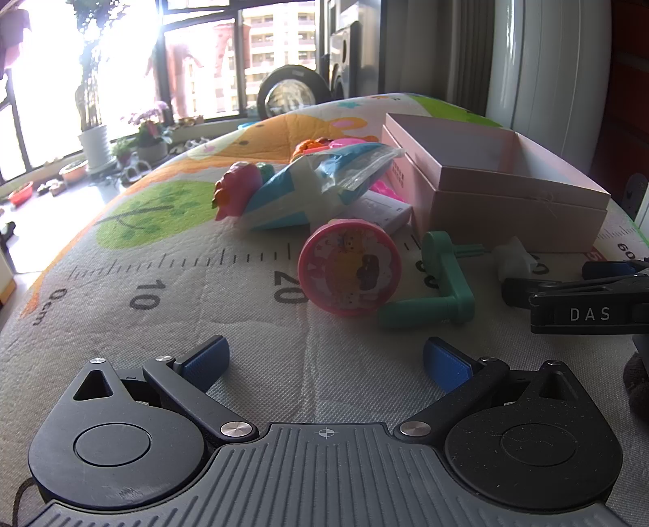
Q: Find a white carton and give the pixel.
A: x=381, y=211
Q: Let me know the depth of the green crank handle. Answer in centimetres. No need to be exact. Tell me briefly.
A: The estimated depth of the green crank handle from the camera is 16cm.
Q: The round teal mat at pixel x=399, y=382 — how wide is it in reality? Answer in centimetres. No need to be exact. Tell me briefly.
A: I can't spot any round teal mat.
